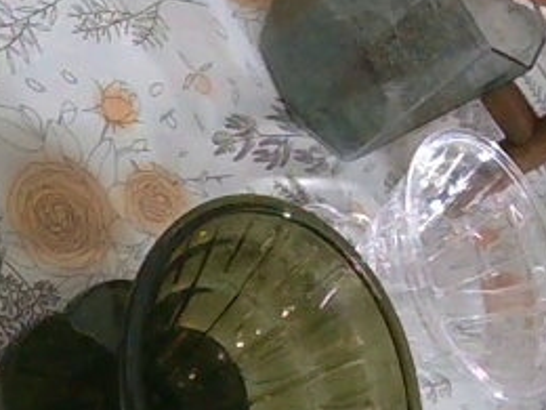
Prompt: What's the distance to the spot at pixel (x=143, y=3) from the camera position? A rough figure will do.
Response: 13 inches

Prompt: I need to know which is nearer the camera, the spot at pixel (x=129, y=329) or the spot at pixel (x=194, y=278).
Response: the spot at pixel (x=129, y=329)

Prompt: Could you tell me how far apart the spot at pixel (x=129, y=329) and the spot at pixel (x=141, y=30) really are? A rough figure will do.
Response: 7 inches

